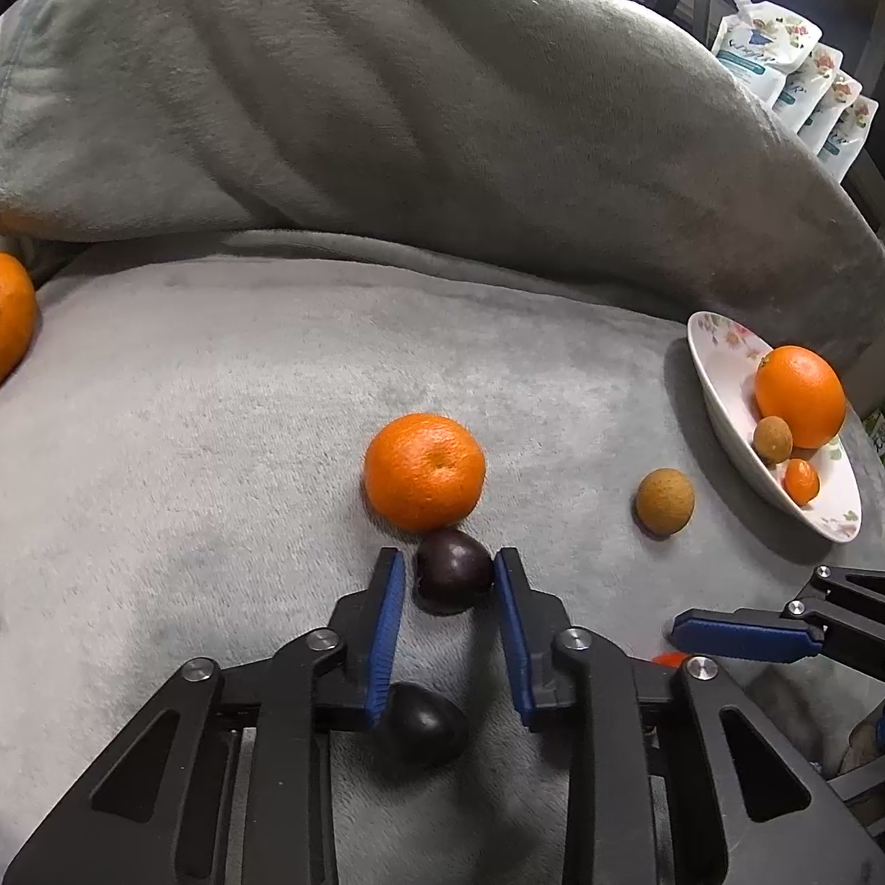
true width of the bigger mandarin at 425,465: 3.6 cm
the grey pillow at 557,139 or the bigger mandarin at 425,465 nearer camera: The bigger mandarin
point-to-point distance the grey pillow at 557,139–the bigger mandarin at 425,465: 17.5 cm
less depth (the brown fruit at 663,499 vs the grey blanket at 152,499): The grey blanket
